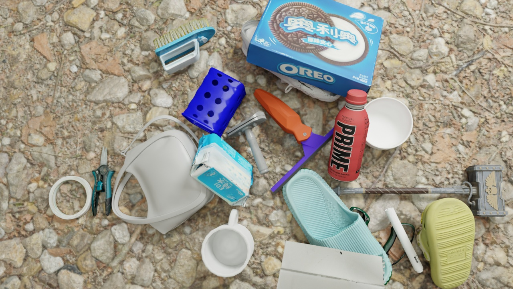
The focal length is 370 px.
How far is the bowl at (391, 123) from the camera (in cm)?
74.4
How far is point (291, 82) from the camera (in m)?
0.727
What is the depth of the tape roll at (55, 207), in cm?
79.1
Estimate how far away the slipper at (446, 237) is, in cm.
69.8
